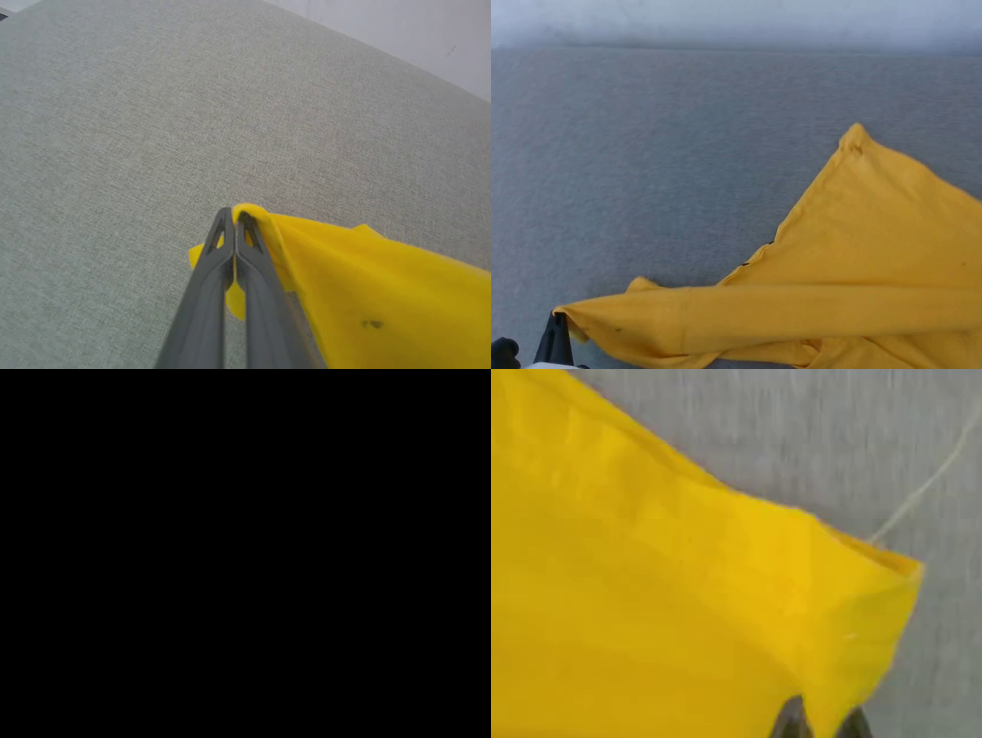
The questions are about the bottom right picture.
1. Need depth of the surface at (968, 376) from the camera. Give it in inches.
Approx. 5.3 in
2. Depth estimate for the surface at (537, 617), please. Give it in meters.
Approx. 0.135 m
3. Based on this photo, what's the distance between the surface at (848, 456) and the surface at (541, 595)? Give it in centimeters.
Approx. 7.6 cm
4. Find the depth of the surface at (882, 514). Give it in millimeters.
Approx. 132 mm
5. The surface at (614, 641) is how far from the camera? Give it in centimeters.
Approx. 13.2 cm
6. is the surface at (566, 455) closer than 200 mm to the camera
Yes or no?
Yes
